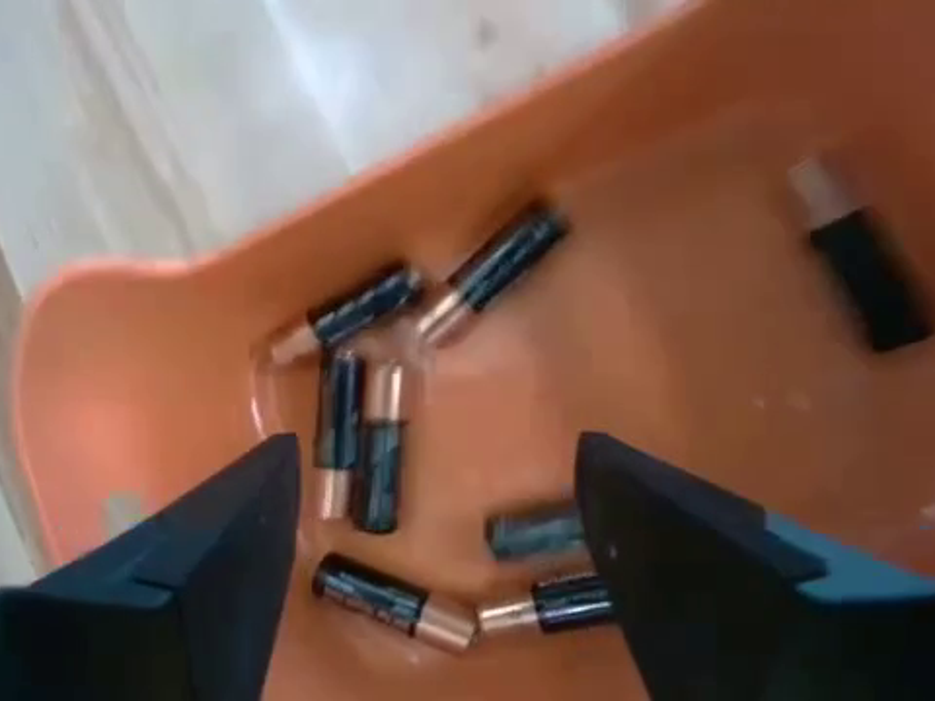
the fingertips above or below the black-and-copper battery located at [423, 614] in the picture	above
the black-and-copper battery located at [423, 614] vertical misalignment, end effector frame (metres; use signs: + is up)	-0.08
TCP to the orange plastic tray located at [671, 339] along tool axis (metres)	0.06
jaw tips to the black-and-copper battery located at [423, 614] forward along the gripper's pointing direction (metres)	0.04
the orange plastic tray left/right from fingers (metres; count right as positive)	0.06
